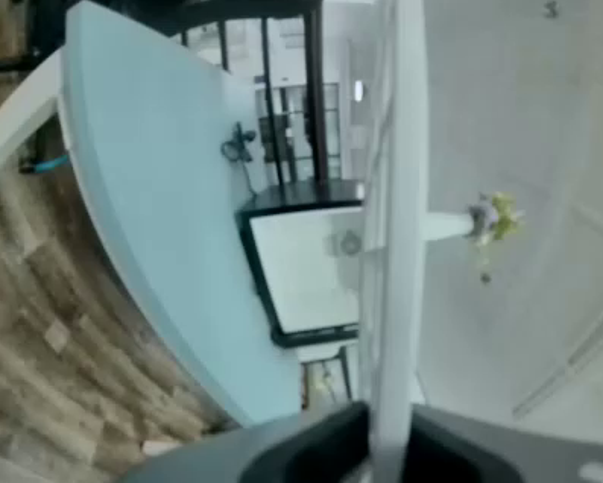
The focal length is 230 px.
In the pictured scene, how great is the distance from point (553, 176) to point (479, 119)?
145.9 centimetres

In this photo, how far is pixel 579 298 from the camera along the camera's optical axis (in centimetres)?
124.2

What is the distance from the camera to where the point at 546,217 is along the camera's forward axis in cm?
176.2

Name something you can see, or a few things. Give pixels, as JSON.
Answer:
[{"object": "shelf", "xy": [394, 190]}]

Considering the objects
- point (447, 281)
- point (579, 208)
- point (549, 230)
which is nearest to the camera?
point (579, 208)

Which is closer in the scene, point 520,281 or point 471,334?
point 520,281

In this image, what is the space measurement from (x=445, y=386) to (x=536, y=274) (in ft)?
7.41

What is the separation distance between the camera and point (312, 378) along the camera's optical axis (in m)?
1.40

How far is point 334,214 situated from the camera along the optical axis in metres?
0.56

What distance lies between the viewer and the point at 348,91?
4.32 metres

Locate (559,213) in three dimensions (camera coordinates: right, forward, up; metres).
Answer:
(2.786, 1.564, 0.503)

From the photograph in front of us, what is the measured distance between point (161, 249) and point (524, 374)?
159.78 inches

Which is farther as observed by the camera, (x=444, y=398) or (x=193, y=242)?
(x=444, y=398)

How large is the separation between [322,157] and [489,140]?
10.039 feet

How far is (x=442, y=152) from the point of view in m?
3.35

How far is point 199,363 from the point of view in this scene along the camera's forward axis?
0.33 metres

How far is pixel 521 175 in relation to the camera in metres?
2.08

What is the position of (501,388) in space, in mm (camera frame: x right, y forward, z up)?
(3098, 2221, -2296)
